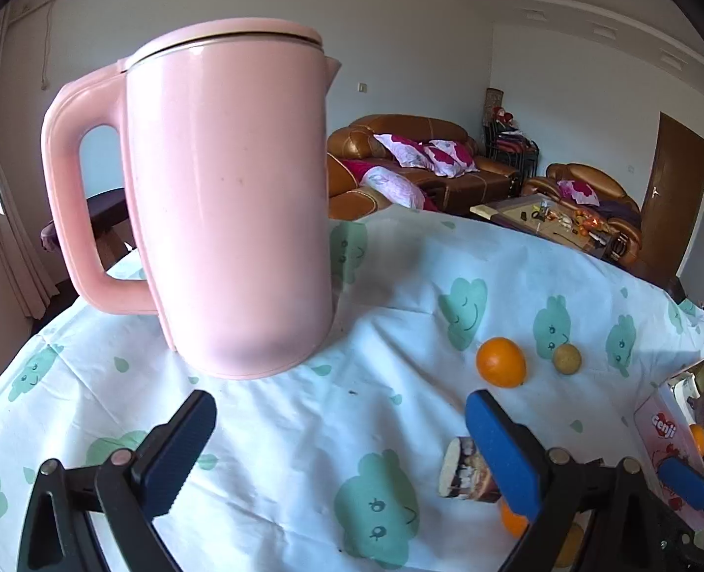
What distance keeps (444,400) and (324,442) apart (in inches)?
3.06

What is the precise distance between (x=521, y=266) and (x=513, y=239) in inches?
1.23

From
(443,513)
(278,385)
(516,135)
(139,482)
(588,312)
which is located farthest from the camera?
(516,135)

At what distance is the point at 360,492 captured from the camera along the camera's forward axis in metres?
0.128

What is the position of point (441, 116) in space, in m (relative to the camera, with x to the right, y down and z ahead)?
(1.091, -2.050, 3.108)

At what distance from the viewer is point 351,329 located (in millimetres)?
232

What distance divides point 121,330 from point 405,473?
224mm

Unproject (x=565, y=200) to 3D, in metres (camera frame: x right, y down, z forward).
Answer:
(2.342, -0.978, 2.596)

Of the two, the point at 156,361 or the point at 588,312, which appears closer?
the point at 156,361

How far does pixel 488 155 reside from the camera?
11.804 feet

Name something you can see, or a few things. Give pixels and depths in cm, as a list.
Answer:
- pink kettle [230,207]: 13.4 cm

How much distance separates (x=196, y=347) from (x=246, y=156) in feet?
0.419

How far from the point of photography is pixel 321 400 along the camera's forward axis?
0.178 meters

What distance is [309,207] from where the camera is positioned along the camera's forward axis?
17.0 cm

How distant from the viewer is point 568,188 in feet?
8.695

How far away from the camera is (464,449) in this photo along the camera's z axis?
121 millimetres

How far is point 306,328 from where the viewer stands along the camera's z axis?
204mm

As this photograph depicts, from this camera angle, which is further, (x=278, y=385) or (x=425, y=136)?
(x=425, y=136)
